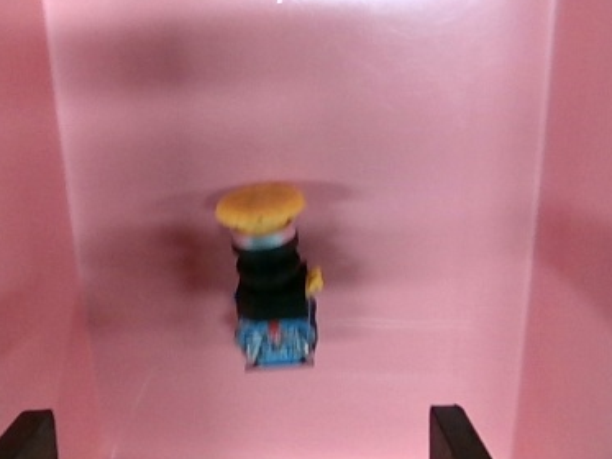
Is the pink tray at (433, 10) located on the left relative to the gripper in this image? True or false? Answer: False
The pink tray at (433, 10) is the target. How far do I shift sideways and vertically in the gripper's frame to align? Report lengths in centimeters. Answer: It's 7.5 centimeters right and 12.3 centimeters up.
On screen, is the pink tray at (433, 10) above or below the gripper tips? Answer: The pink tray at (433, 10) appears above the gripper tips in the photo.
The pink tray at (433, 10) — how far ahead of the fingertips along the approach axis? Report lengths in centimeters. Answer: Around 12.0 centimeters forward.
